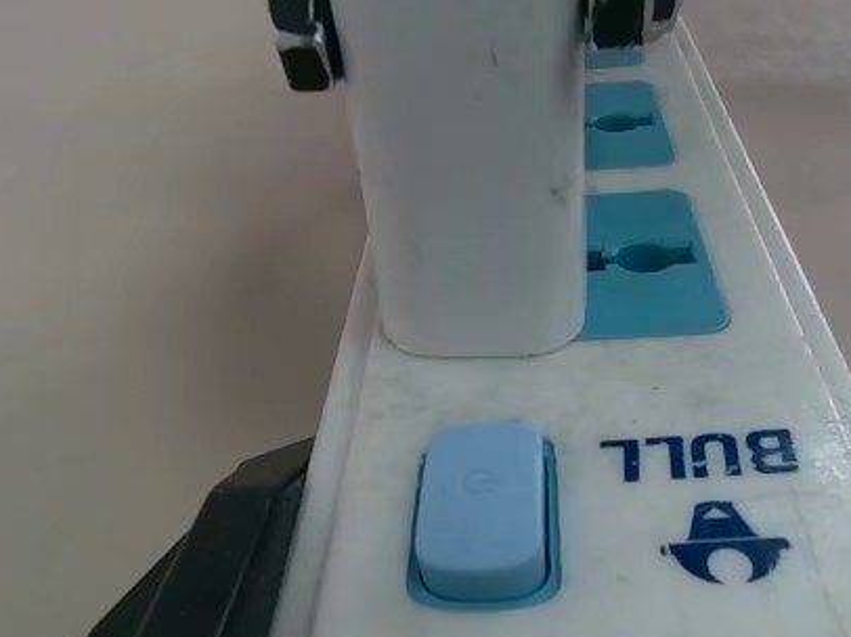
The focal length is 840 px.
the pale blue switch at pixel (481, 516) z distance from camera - 7 cm
